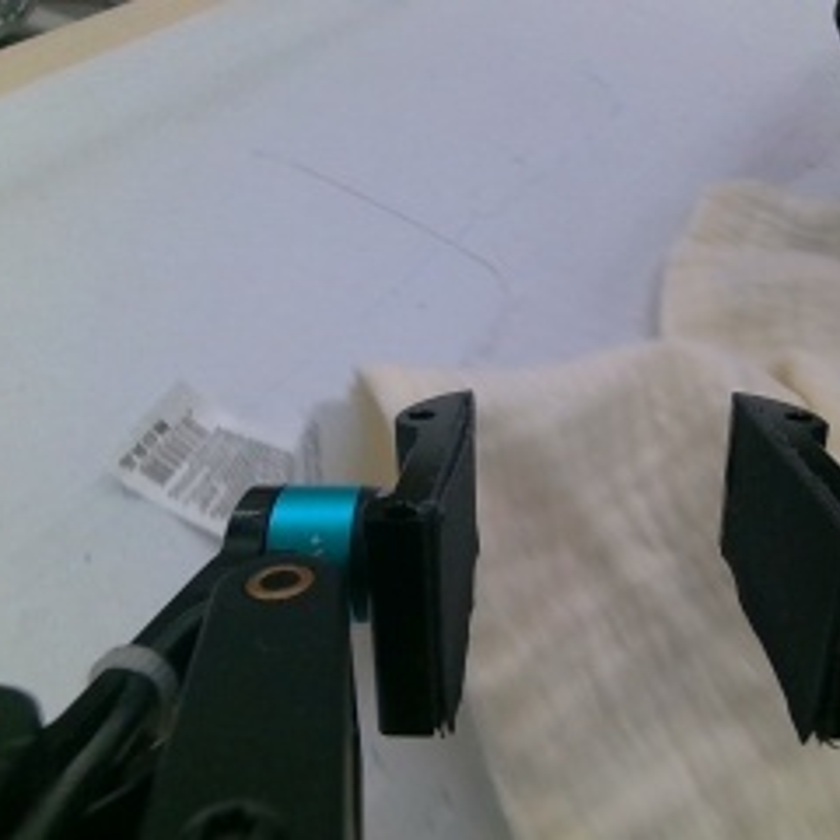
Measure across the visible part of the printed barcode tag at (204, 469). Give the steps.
Real size ≈ 2.8 cm
Opposite edges: (176, 514), (233, 426)
Size in pixels = sqrt((233 - 176)^2 + (514 - 426)^2) = 105 px
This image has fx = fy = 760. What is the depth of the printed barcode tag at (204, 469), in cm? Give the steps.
Distance = focal length * real size / size in pixels = 760 * 2.8 / 105 = 20.3 cm
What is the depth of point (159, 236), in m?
0.256
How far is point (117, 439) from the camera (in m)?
0.198
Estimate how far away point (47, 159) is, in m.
0.283
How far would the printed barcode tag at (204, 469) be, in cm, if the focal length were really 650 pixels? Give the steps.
Distance = focal length * real size / size in pixels = 650 * 2.8 / 105 = 17.3 cm
